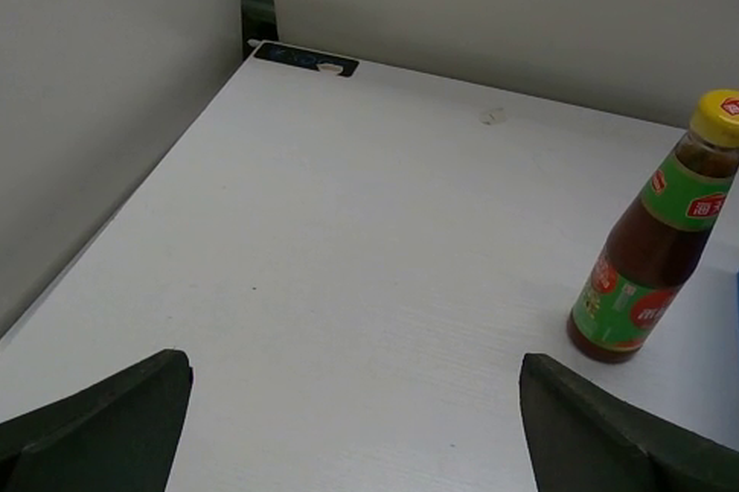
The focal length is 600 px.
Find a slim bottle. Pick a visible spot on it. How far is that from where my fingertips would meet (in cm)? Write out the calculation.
Where the fingertips would meet: at (350, 365), depth ~ 14.9 cm
Slim bottle: at (655, 242), depth ~ 33.2 cm
Ahead = object depth - fingertip depth = 33.2 - 14.9 = 18.3 cm
Right of the fingertips ~ 16.3 cm
Down from the fingertips ~ -4.8 cm
Distance = sqrt(ahead**2 + right**2 + down**2) = sqrt(18.3**2 + 16.3**2 + (-4.8)**2) = 25.0 cm
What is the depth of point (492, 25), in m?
0.604
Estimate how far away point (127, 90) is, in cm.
51.5
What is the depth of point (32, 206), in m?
0.453
